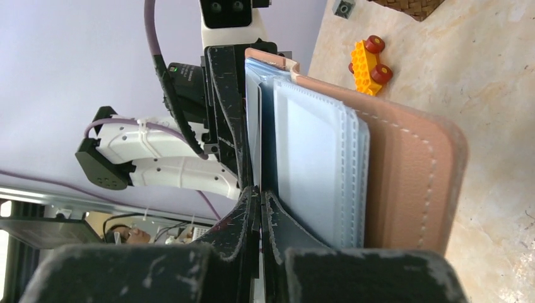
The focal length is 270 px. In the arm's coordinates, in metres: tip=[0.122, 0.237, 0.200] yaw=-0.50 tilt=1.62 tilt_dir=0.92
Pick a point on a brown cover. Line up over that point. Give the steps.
Brown cover: pixel (418, 146)
Going straight down, the gripper lands at: (528, 246)
Gap right in the picture ≈ 0.080 m (as if seen from straight overhead; perspective puts the point's pixel left of the landing spot)
Gap up in the picture ≈ -0.049 m (as if seen from straight overhead; perspective puts the point's pixel above the landing spot)
Picture right, in the arm's axes = (cos(yaw), sin(yaw)) = (cos(-0.50), sin(-0.50)) = (0.878, -0.479)
Picture up, in the arm's axes = (-sin(yaw), cos(yaw)) = (0.479, 0.878)
Move = gap right × picture right + gap up × picture up = 0.080 × (0.878, -0.479) + (-0.049) × (0.479, 0.878) = (0.047, -0.081) m
Goal = tip + move = (0.122, 0.237) + (0.047, -0.081) = (0.169, 0.156) m
Length of the move = √(0.047² + (-0.081)²) = 0.094 m
Lined up before the move (within 0.02 m)? 0.094 ≥ 0.02, so no
